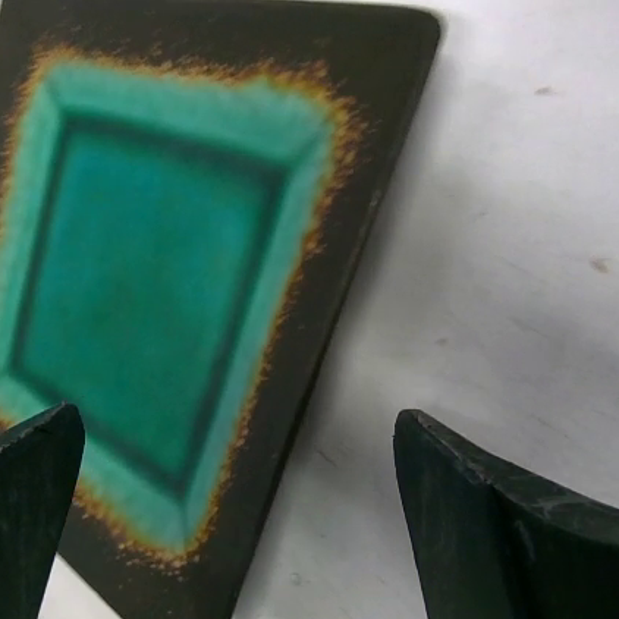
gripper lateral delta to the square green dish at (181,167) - 2.2cm left
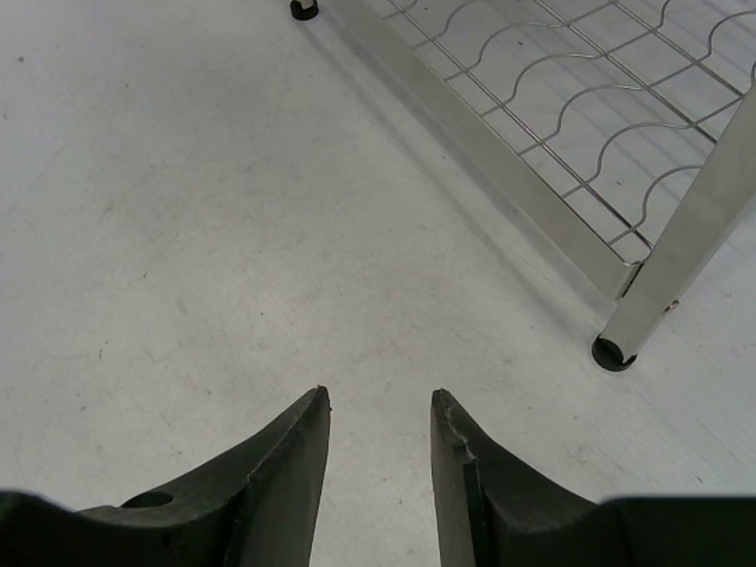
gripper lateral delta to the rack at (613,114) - 15.5cm right
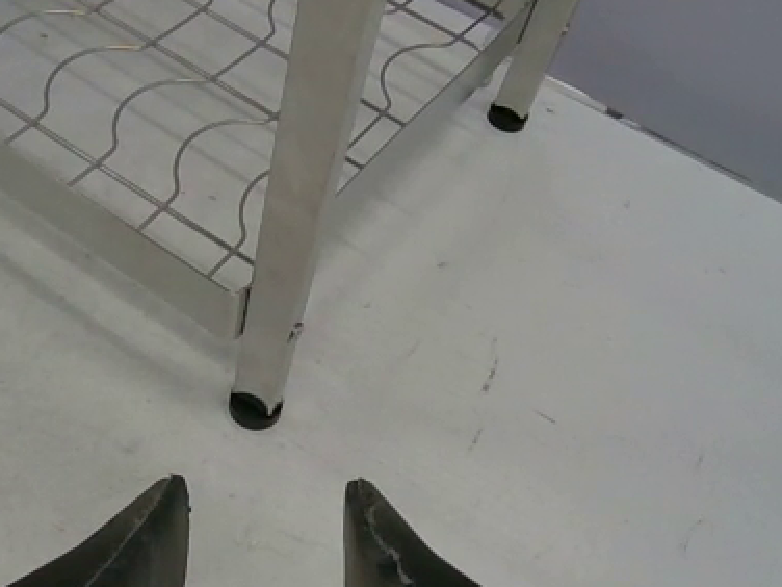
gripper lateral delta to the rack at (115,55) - 10.2cm left
